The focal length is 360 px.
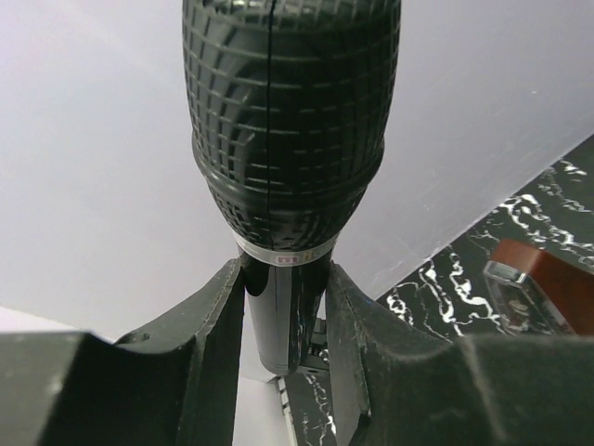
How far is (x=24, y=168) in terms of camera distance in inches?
15.66

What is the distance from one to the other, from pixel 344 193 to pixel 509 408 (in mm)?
57

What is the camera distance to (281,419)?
0.703 metres

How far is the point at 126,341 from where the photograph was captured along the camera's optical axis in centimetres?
7.1

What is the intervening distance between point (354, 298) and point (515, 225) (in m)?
0.522

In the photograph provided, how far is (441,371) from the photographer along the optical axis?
1.74 inches

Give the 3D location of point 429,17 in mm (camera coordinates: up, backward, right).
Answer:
(220, -380, 147)

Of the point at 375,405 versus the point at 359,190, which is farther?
the point at 359,190

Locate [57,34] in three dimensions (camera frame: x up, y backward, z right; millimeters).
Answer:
(176, -332, -215)

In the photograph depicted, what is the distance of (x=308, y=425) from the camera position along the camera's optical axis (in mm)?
619

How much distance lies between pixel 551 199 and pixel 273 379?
1.923 feet

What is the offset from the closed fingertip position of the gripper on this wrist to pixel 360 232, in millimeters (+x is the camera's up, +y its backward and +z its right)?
(8, -400, 108)

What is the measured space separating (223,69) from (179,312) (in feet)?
0.189

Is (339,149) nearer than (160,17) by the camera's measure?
Yes

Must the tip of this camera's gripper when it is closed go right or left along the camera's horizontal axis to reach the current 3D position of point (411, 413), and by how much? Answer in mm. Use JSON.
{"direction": "right", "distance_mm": 20}

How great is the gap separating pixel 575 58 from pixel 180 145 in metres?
0.486

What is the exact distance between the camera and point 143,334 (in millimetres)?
75

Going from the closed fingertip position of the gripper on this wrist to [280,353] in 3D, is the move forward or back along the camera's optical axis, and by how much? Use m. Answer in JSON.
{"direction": "forward", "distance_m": 0.032}

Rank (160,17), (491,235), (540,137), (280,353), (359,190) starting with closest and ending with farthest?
(359,190) < (280,353) < (160,17) < (540,137) < (491,235)

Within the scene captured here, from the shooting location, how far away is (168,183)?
0.442 m

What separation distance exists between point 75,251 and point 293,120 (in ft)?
1.622

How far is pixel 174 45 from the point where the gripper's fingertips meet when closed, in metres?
0.306

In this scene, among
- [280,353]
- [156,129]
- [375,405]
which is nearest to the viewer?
[375,405]

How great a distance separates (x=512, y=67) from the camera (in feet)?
1.412

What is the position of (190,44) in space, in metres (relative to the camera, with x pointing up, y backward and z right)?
(0.034, -0.068, -0.019)

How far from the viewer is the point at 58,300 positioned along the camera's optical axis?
1.671ft

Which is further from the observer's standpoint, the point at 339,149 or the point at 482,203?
the point at 482,203
